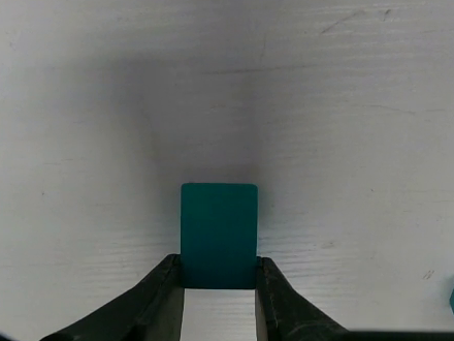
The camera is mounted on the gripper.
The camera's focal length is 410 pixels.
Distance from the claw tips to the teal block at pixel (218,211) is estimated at 2.9 centimetres.
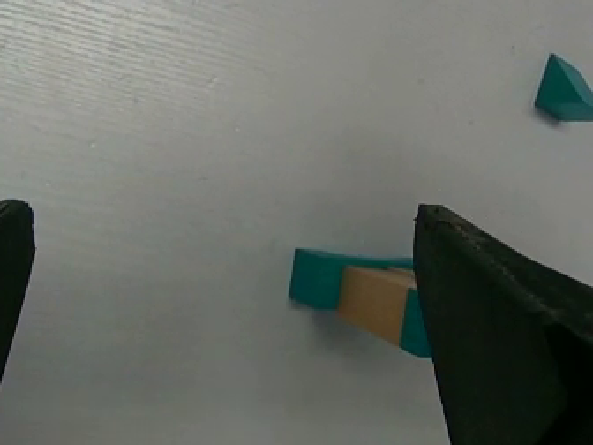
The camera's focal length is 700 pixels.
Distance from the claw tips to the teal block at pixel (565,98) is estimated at 31.4 centimetres.
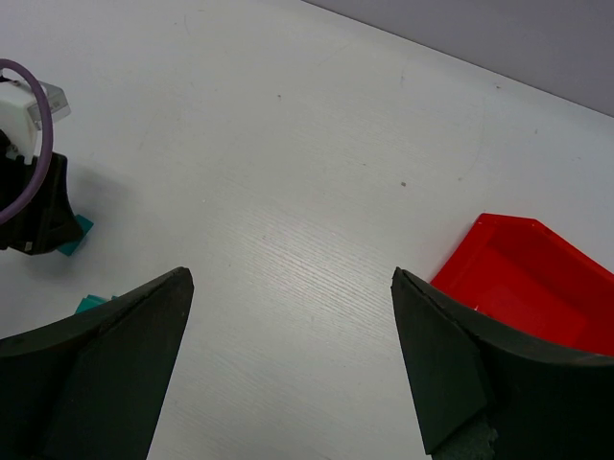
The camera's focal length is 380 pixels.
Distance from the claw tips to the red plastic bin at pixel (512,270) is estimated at 38.6 centimetres.
